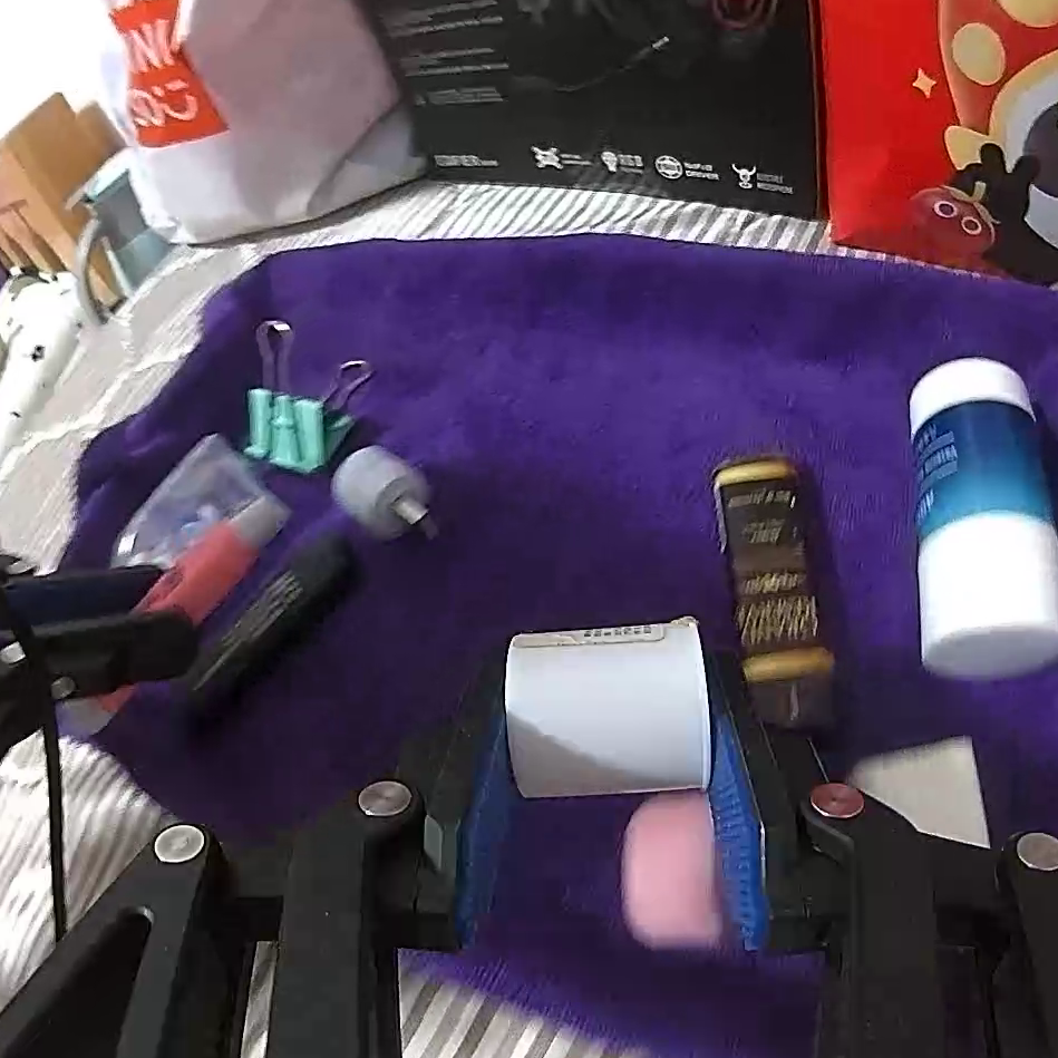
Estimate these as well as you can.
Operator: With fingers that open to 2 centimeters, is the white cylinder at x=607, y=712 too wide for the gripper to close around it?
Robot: yes
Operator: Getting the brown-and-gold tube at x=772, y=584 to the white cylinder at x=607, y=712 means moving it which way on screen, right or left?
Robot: left
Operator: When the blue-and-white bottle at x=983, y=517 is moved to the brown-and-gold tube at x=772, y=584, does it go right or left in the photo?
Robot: left
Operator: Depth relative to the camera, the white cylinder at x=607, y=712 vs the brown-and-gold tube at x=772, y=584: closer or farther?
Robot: closer
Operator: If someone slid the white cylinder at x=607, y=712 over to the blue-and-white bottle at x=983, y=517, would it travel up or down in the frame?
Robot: up
